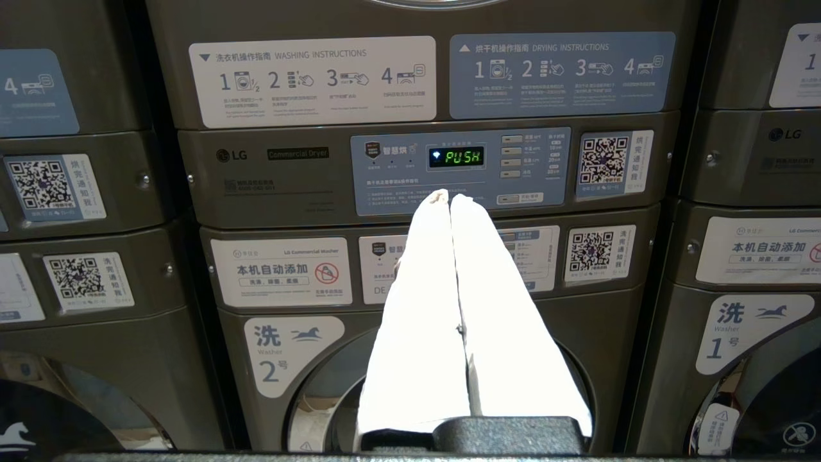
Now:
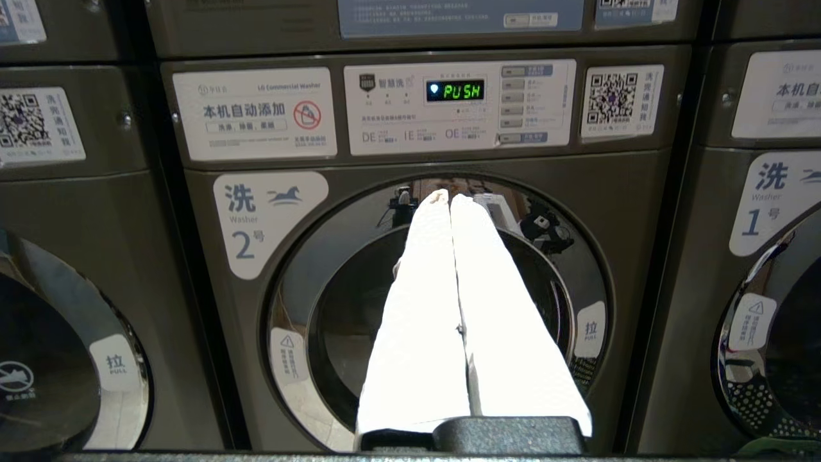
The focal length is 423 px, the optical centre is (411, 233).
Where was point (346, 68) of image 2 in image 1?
[361, 238]
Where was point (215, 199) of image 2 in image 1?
[245, 336]
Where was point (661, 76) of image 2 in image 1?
[634, 233]
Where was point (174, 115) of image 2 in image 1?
[211, 268]
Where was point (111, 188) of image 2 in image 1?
[153, 326]
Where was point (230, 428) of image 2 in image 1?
out of view
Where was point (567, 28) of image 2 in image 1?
[551, 203]
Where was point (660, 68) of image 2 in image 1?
[633, 227]
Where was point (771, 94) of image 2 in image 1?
[728, 250]
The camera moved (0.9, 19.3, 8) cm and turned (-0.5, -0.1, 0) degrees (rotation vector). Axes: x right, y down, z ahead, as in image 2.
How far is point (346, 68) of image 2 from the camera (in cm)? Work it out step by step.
Same point in image 1: (361, 238)
Lens distortion: small
With the camera's turn undone = (361, 238) rotated by (0.5, 0.1, 0) degrees = (362, 234)
Shift in y = 234 - 68 = 166 px
Pixels from centre = 234 - 233 = 1 px
Depth = (focal length × move down - pixels from centre × move ahead) / shift = (423 × 19.3 - 1 × 8) / 166 = (8163.9 - 8) / 166 = 8155.9 / 166 = 49.1 cm
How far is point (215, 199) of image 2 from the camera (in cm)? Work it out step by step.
Same point in image 1: (245, 336)
Lens distortion: small
With the camera's turn undone = (245, 336) rotated by (0.5, 0.1, 0) degrees = (246, 332)
Shift in y = 332 - 199 = 133 px
Pixels from centre = 332 - 233 = 99 px
Depth = (focal length × move down - pixels from centre × move ahead) / shift = (423 × 19.3 - 99 × 8) / 133 = (8163.9 - 792) / 133 = 7371.9 / 133 = 55.4 cm
